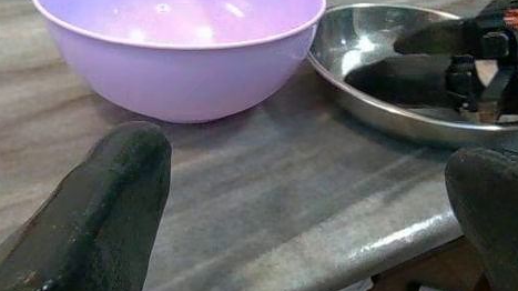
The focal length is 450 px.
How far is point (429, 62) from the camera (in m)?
0.241
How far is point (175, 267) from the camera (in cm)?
17.1
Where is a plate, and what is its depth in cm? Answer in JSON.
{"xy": [371, 33], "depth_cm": 32.3}
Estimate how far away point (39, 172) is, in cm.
20.3
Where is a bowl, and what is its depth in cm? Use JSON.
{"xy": [179, 29], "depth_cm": 29.0}
